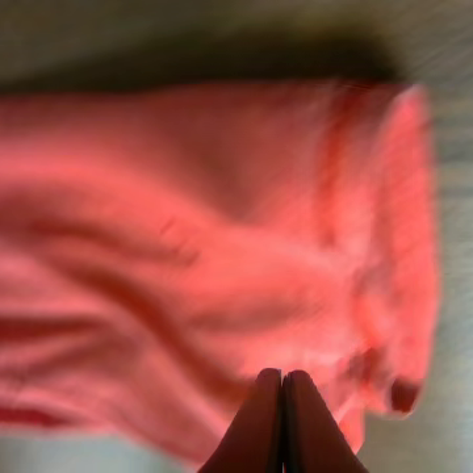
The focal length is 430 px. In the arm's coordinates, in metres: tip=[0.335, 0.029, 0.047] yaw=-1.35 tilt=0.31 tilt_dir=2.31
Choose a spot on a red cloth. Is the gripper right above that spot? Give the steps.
Red cloth: at (142, 245)
Where the gripper would land: (322, 271)
Offset right in the picture: about -0.064 m
Offset up in the picture: about -0.004 m
Picture right, in the arm's axes = (cos(yaw), sin(yaw)) = (cos(-1.35), sin(-1.35)) = (0.219, -0.976)
Picture up, in the arm's axes = (-sin(yaw), cos(yaw)) = (0.976, 0.219)
Move = offset right * picture right + offset up * picture up = -0.064 * (0.219, -0.976) + (-0.004) * (0.976, 0.219) = (-0.018, 0.062) m
New position = tip + move = (0.335, 0.029) + (-0.018, 0.062) = (0.317, 0.091) m
Length of the move = sqrt((-0.018)^2 + 0.062^2) = 0.065 m
Lined up (within 0.02 m)? 0.065 >= 0.02, so no
